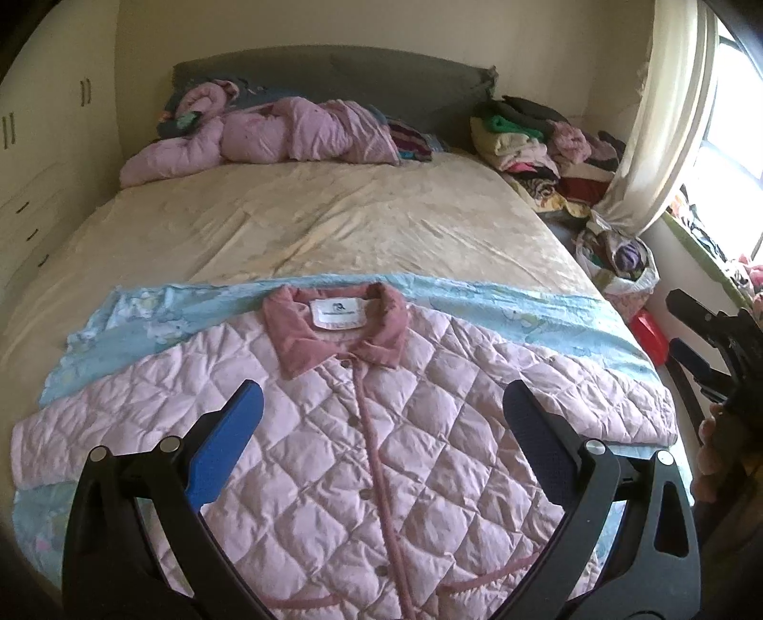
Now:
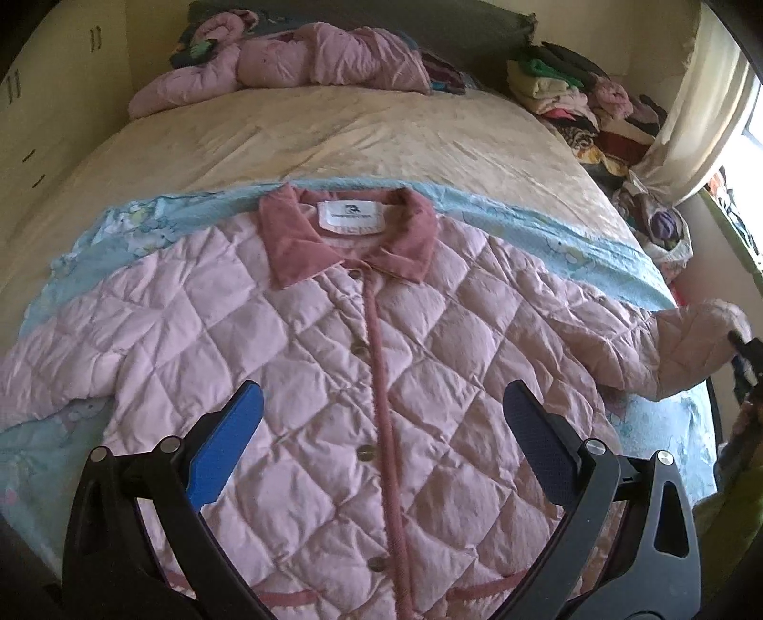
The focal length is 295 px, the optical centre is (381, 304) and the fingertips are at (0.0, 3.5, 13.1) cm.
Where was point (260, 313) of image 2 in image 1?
[277, 398]
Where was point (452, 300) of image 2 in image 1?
[421, 377]
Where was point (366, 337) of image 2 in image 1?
[358, 413]
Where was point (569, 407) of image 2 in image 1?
[518, 451]
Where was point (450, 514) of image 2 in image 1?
[430, 531]
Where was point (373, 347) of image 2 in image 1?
[364, 420]
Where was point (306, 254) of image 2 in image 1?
[307, 350]
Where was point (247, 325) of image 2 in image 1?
[268, 408]
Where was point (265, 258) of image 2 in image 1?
[274, 353]
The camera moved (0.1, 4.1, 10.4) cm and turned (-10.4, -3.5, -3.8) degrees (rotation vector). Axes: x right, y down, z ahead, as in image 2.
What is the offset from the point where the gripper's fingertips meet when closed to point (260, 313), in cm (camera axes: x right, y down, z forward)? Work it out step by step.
Same point in image 1: (277, 398)
Lens distortion: too large to triangulate
Depth ≈ 28.5 cm
Right of the camera ≈ -12.4 cm
Down from the camera ≈ 0.9 cm
From the fingertips = (right, down, depth) - fingertips = (-12.4, 0.9, 28.5) - (0.0, 3.5, 13.1) = (-12.4, -2.6, 15.4) cm
Between the fingers? no
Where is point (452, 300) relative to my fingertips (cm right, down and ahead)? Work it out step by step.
Same point in image 1: (421, 377)
Lens distortion: too large to triangulate
Depth ≈ 32.5 cm
Right of the camera ≈ 8.0 cm
Down from the camera ≈ -0.4 cm
From the fingertips = (right, down, depth) - fingertips = (8.0, -0.4, 32.5) - (0.0, 3.5, 13.1) = (8.0, -3.9, 19.4) cm
Between the fingers? no
